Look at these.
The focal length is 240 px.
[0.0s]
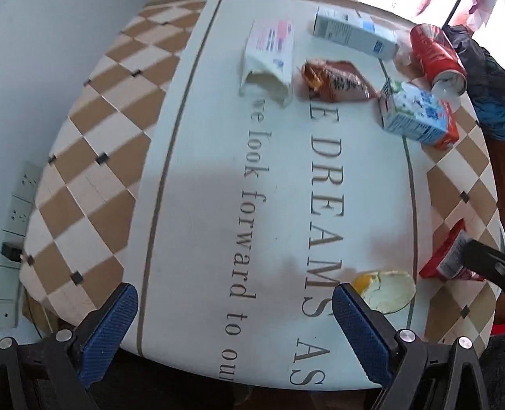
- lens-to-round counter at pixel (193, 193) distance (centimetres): 19
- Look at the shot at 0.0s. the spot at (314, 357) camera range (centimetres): 15
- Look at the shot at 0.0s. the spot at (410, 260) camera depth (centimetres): 17
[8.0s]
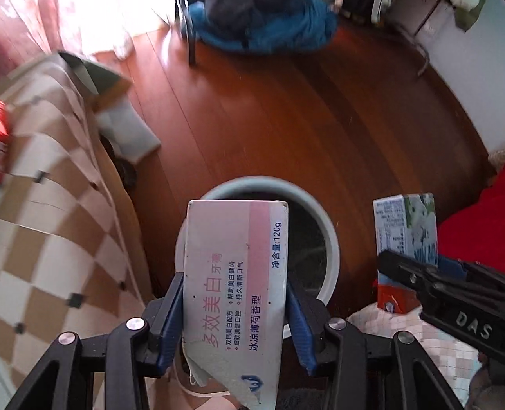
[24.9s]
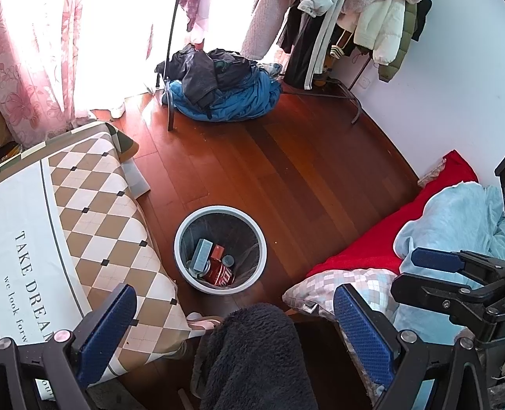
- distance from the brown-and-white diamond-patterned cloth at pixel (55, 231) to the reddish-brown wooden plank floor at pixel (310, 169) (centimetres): 118
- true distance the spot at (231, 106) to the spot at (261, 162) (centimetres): 32
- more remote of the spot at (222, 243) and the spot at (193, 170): spot at (193, 170)
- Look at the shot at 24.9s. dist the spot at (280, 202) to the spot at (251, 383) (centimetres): 86
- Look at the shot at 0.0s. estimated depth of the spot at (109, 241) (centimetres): 18
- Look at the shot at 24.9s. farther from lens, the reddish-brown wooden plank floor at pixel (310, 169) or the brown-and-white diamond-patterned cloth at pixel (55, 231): reddish-brown wooden plank floor
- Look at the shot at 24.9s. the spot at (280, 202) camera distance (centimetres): 110
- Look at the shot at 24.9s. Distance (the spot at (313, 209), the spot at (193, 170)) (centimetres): 59
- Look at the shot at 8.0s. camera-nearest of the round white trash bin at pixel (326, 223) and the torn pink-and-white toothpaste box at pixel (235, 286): torn pink-and-white toothpaste box
